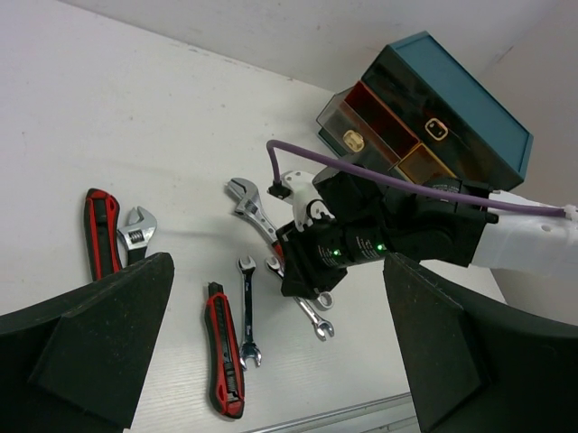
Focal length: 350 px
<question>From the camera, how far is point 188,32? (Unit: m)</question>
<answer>Point 188,32 sits about 0.691m away.</answer>
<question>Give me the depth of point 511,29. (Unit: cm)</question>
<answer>That's 86.2cm.</answer>
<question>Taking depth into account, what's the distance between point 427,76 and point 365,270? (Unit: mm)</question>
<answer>Straight line: 352mm.</answer>
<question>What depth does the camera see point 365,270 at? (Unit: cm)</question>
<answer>The depth is 61.7cm.</answer>
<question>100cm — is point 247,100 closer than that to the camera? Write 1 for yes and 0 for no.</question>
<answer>1</answer>
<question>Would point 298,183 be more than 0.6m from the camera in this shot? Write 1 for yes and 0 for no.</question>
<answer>0</answer>
